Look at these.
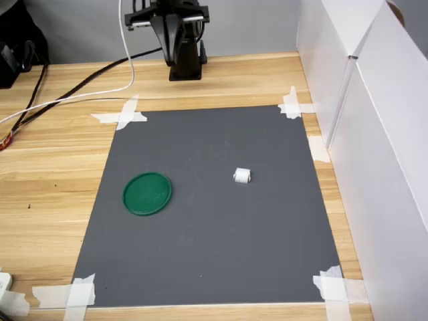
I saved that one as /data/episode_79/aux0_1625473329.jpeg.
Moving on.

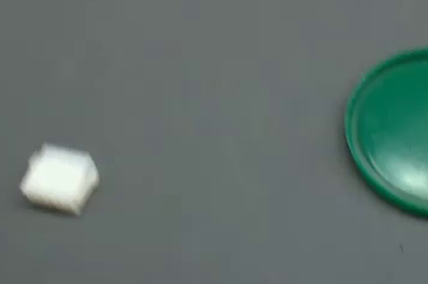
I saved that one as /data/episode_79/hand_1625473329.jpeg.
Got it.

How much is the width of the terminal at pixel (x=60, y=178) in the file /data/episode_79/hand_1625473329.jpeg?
3.1 cm.
